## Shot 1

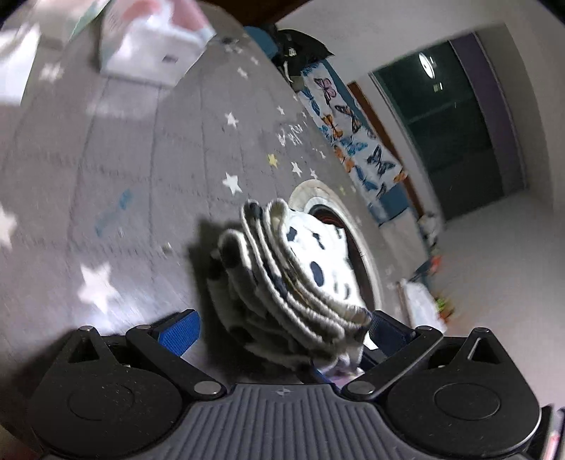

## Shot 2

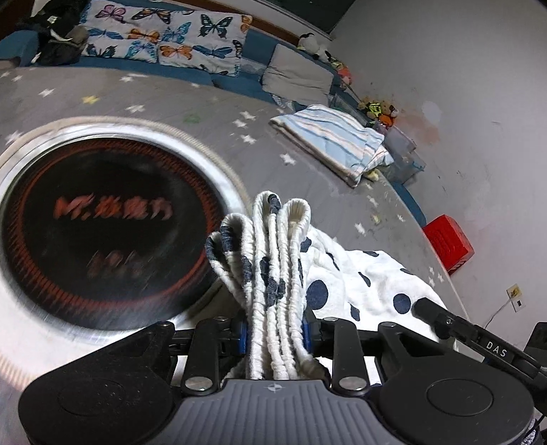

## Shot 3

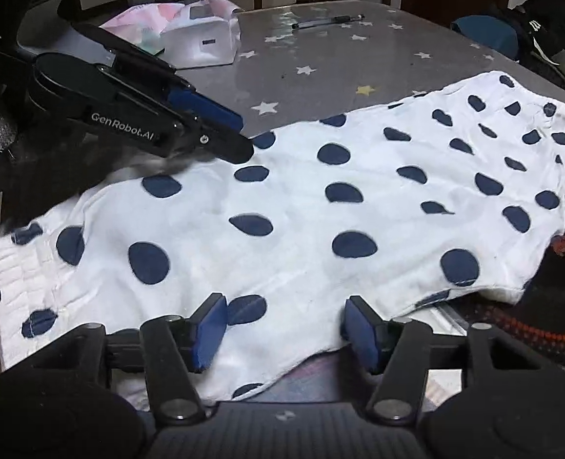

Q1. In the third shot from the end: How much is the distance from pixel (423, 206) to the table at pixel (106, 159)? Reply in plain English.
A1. They're about 310.7 centimetres apart.

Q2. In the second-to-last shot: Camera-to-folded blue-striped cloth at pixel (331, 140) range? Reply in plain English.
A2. The depth is 48.4 centimetres.

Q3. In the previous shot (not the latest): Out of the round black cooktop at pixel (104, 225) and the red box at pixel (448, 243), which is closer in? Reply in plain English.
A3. The round black cooktop, it seems.

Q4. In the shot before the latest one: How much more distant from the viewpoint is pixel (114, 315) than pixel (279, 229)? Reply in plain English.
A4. Around 2.4 centimetres, I think.

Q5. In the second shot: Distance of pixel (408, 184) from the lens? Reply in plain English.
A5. The depth is 186.1 centimetres.

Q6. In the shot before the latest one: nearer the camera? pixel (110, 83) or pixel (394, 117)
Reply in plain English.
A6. It looks like pixel (110, 83) is nearer.

